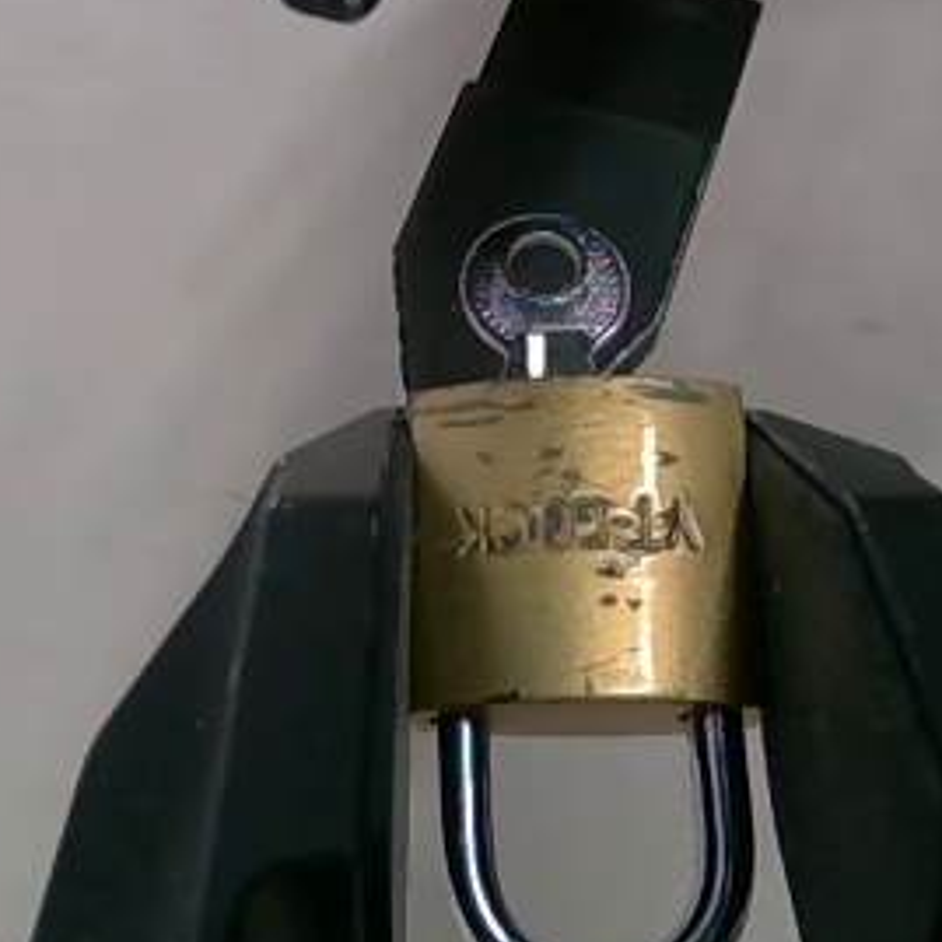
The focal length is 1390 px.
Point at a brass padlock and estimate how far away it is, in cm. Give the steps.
Position in the image: (576, 499)
Edge pixels: (580, 379), (584, 701)
Size in pixels = sqrt((584 - 580)**2 + (701 - 379)**2) = 322 px
Actual size ~ 2.2 cm
Depth = focal length * actual size / size in pixels = 1390 * 2.2 / 322 = 9.5 cm
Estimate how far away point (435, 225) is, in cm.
11.3
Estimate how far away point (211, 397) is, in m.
0.217
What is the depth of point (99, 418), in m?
0.214
